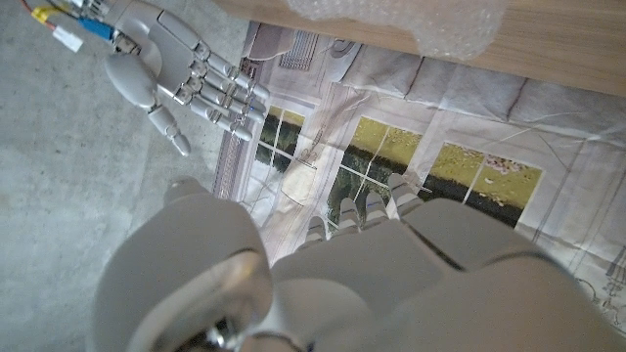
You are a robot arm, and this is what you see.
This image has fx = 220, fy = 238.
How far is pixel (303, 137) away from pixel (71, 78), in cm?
I'd say 66.8 cm.
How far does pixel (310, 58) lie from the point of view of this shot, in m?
It's 0.664 m away.
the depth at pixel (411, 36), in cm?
Around 43.2 cm.
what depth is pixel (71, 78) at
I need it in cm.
Approximately 61.3 cm.
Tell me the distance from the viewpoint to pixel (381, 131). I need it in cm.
It's roughly 51.6 cm from the lens.
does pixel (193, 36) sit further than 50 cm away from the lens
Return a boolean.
false
